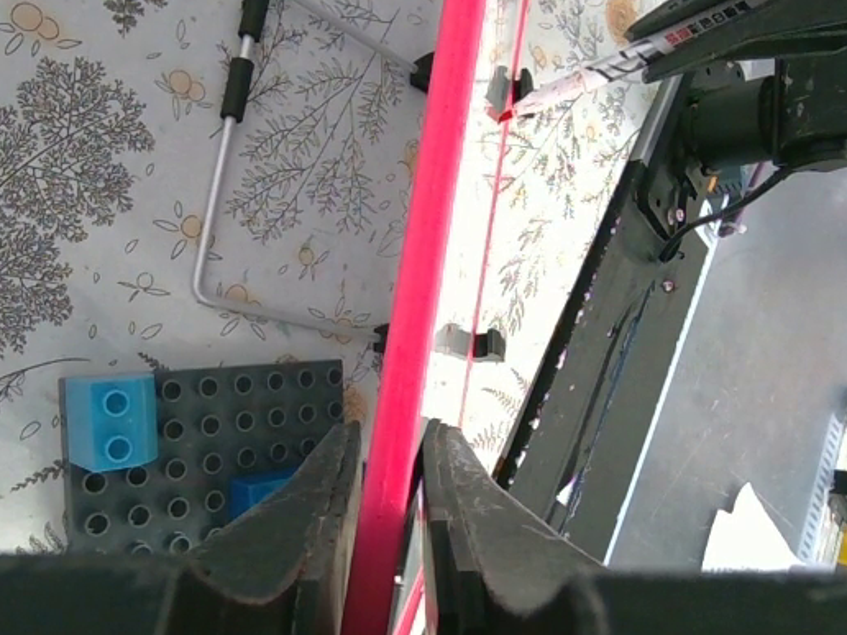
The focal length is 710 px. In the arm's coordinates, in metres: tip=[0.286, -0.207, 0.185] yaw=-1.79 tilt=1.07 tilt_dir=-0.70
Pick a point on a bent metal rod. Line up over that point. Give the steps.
Bent metal rod: pixel (214, 199)
Spot straight below the gripper: (153, 410)
Offset right in the picture ≈ 0.037 m
Offset up in the picture ≈ 0.088 m
Picture right, in the arm's axes = (cos(yaw), sin(yaw)) = (cos(-1.79), sin(-1.79)) = (-0.217, -0.976)
Picture up, in the arm's axes = (-sin(yaw), cos(yaw)) = (0.976, -0.217)
Move = offset right · picture right + offset up · picture up = 0.037 · (-0.217, -0.976) + 0.088 · (0.976, -0.217) = (0.078, -0.055) m
New position = tip + move = (0.286, -0.207) + (0.078, -0.055) = (0.364, -0.262) m
Distance to move = √(0.078² + (-0.055)²) = 0.095 m
Lined up to begin with (within 0.02 m)? 0.095 ≥ 0.02, so no
